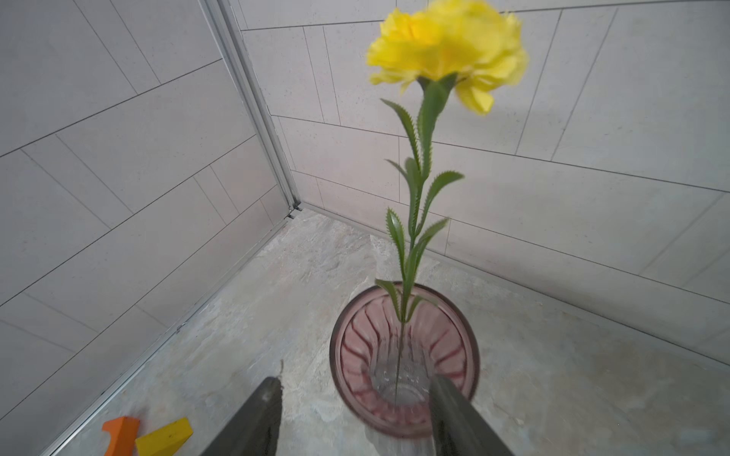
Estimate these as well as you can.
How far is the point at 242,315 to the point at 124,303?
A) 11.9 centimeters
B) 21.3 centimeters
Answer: B) 21.3 centimeters
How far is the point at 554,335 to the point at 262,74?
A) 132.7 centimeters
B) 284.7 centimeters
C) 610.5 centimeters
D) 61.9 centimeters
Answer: D) 61.9 centimeters
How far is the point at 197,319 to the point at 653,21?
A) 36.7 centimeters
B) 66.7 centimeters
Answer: B) 66.7 centimeters
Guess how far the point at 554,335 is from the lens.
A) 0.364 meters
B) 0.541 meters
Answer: A) 0.364 meters
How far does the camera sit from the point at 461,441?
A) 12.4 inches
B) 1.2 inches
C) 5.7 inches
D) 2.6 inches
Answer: D) 2.6 inches
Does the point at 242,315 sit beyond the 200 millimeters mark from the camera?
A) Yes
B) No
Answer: A) Yes
